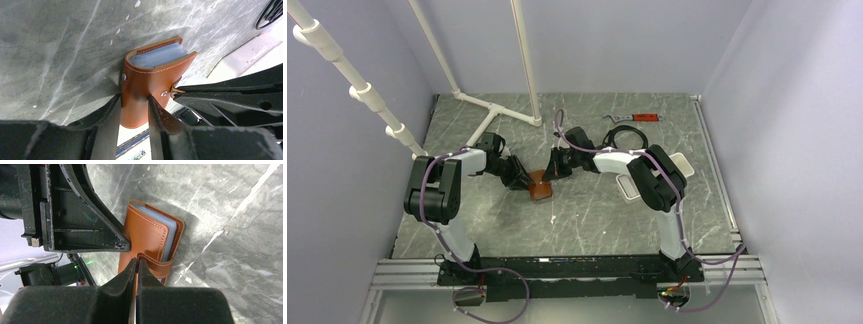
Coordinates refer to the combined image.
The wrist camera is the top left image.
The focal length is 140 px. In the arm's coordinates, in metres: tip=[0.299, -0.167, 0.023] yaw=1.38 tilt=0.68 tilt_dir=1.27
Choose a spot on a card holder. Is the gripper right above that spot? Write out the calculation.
Card holder: pixel (150, 80)
Going straight down, the gripper lands at: (135, 97)
Offset right in the image ≈ 0.008 m
Offset up in the image ≈ 0.035 m
Image right, in the arm's axes = (cos(yaw), sin(yaw)) = (cos(1.38), sin(1.38)) = (0.190, 0.982)
Image up, in the arm's axes = (-sin(yaw), cos(yaw)) = (-0.982, 0.190)
Move = offset right * image right + offset up * image up = 0.008 * (0.190, 0.982) + 0.035 * (-0.982, 0.190) = (-0.033, 0.015) m
Goal = tip + move = (0.299, -0.167) + (-0.033, 0.015) = (0.266, -0.152) m
Distance to move = sqrt((-0.033)^2 + 0.015^2) = 0.036 m
Lined up (within 0.02 m)? 0.036 >= 0.02, so no
